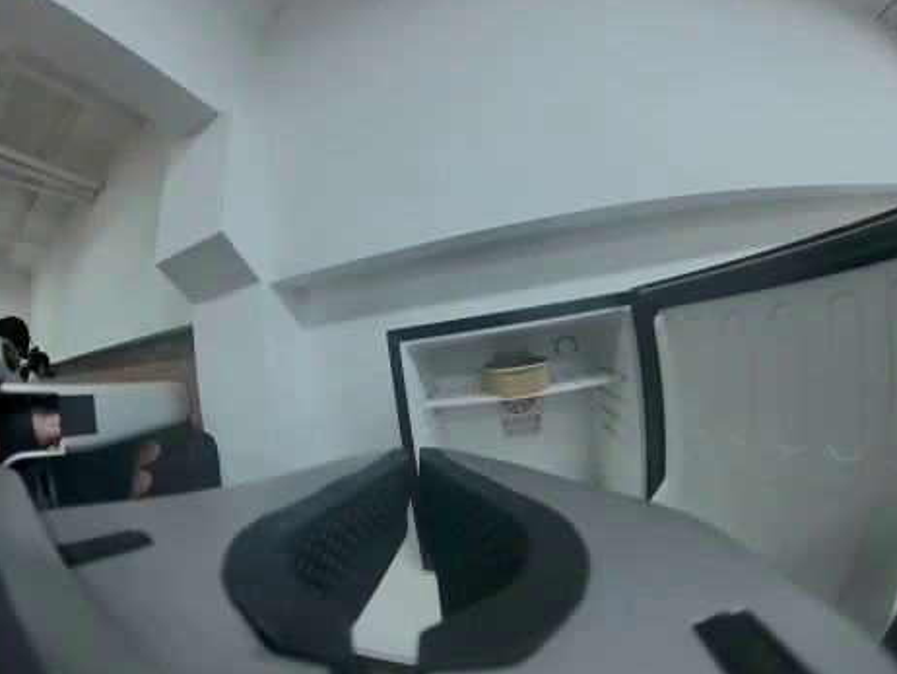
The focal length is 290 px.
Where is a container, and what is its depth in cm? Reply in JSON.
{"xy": [517, 375], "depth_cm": 46.8}
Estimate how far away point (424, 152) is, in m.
0.800
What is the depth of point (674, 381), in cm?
30.1
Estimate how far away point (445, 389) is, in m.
0.634
